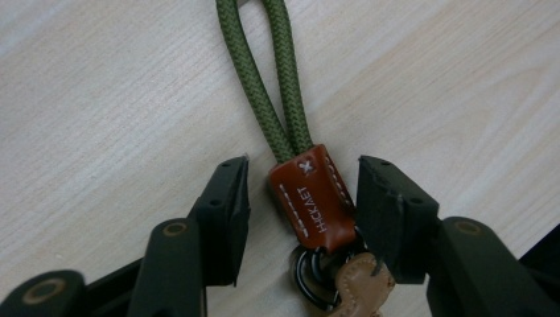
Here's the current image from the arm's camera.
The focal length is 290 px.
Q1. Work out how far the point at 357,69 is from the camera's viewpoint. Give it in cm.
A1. 11.0

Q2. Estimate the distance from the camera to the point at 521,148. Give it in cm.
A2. 12.3

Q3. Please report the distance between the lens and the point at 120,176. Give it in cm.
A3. 10.2

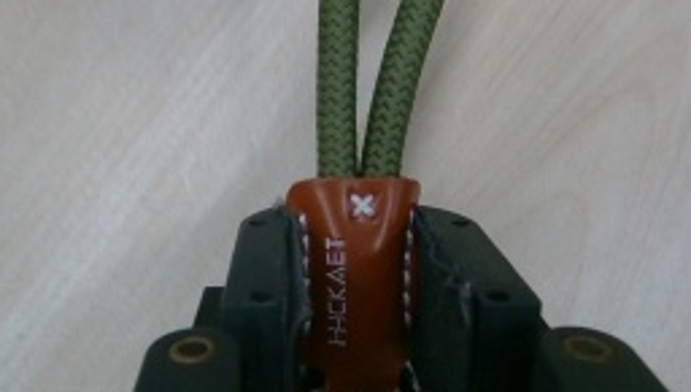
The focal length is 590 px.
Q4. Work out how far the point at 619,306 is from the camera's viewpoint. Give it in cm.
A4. 12.7

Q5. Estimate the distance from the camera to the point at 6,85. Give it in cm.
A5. 12.0

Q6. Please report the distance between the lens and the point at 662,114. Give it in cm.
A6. 13.5

